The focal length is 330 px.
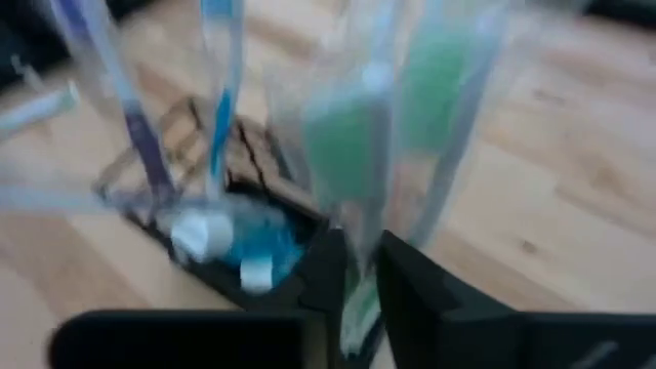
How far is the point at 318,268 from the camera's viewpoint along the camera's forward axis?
0.076m

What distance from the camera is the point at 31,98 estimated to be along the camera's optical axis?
36.7cm

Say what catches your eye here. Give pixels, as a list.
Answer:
- green toothbrush [354, 145]

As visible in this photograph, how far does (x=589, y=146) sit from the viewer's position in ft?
0.909

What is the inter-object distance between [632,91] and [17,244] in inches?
21.77

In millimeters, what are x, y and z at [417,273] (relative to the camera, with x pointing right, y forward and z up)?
(20, 74, -19)

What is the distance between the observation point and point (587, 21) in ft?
1.185

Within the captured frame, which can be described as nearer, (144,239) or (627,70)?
(144,239)

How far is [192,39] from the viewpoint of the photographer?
40.3cm

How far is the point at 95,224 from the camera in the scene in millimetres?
274

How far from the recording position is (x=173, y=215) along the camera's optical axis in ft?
0.533

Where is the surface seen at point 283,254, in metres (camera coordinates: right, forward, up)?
(-0.030, 0.225, -0.046)

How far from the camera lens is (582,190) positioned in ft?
0.840

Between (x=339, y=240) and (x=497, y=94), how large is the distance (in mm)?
291

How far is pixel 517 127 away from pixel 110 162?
374 millimetres

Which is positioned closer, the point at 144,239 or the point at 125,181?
the point at 144,239

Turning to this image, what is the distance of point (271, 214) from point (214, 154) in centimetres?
7.0
